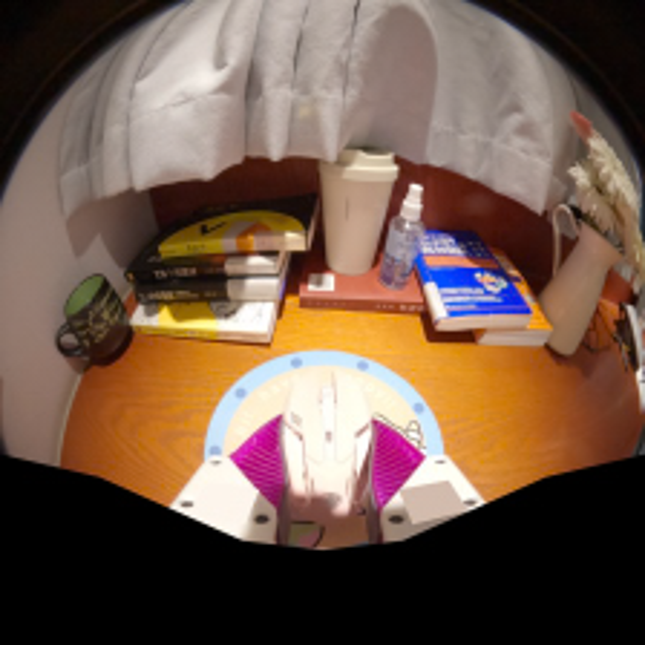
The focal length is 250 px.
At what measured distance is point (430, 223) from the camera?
1.249 feet

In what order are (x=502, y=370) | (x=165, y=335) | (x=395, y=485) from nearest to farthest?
(x=395, y=485) < (x=502, y=370) < (x=165, y=335)

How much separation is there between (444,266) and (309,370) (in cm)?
22.7

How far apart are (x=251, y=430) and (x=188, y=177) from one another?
0.715 feet

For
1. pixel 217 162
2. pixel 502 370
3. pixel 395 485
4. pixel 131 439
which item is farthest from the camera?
pixel 502 370

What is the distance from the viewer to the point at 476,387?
0.790ft

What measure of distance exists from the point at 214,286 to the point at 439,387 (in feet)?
0.902

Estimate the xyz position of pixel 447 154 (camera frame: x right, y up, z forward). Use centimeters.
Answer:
(18.0, 24.2, 26.8)

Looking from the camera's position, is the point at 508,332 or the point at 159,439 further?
the point at 508,332

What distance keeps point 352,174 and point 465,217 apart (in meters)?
0.265

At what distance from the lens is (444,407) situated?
227 millimetres

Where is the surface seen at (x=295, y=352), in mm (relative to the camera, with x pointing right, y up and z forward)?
(-30, -34, 273)

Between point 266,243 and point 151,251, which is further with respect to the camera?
point 151,251

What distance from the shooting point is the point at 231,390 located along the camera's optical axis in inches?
9.34

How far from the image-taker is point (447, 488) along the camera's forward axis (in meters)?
0.070

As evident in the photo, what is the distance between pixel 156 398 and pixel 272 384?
5.34 inches

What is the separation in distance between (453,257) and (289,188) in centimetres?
27.3

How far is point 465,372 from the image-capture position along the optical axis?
255 mm

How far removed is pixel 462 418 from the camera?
21.6cm

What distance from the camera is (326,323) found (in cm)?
30.4

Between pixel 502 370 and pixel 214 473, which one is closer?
pixel 214 473

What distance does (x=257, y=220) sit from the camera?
30.0 cm

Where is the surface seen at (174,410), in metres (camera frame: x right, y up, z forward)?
(-0.155, -0.092, 0.217)
